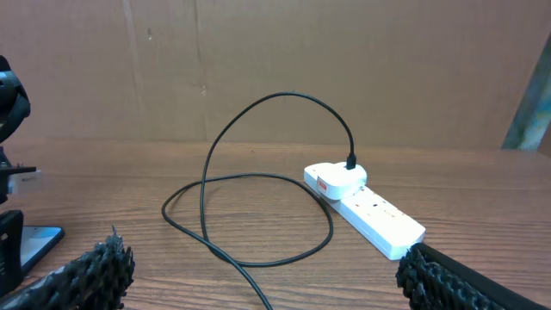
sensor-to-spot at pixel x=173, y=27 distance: 0.55 m
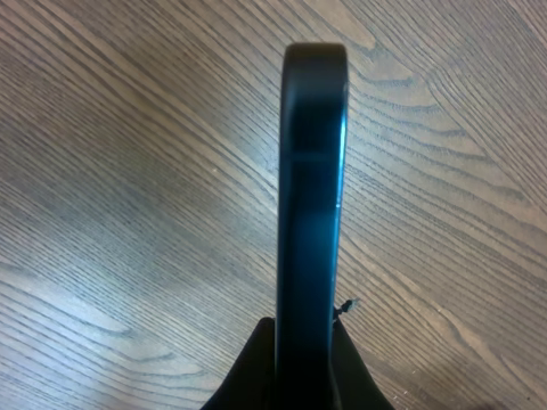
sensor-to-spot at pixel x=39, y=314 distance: 0.28 m
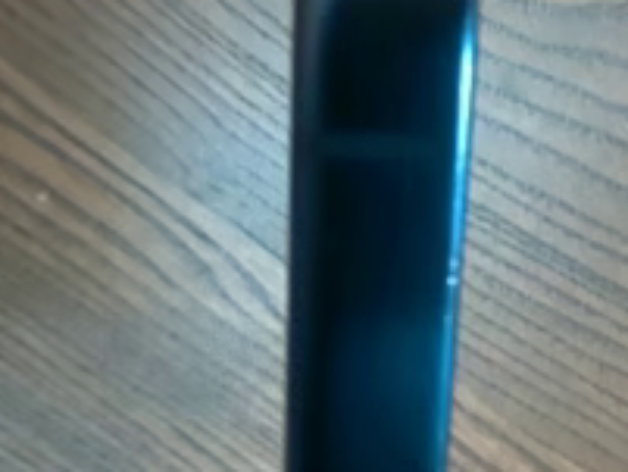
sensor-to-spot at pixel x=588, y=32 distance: 0.29 m
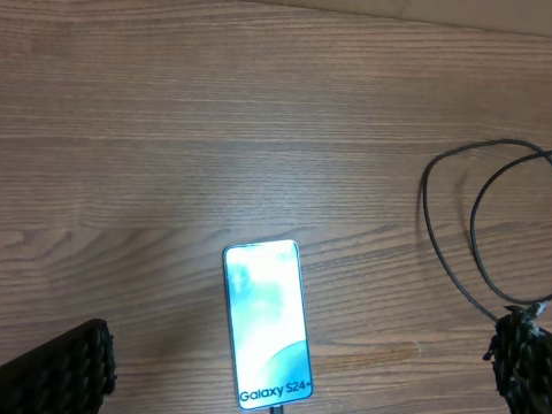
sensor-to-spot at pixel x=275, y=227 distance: 0.39 m
